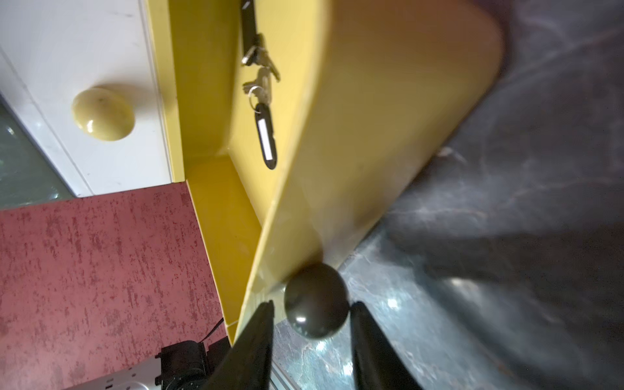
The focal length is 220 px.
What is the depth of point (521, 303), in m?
0.067
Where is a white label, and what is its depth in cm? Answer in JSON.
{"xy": [261, 122], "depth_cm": 16.8}
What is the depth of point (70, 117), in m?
0.136
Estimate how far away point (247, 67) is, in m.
0.179
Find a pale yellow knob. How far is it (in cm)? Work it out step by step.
Position in the image: (102, 112)
Endpoints: (93, 136), (113, 92)
Size in pixels = sqrt((113 - 93)^2 + (136 - 92)^2) = 48 px
True size ≈ 2.7 cm
Distance = focal length * true size / size in pixels = 220 * 2.7 / 48 = 12.4 cm
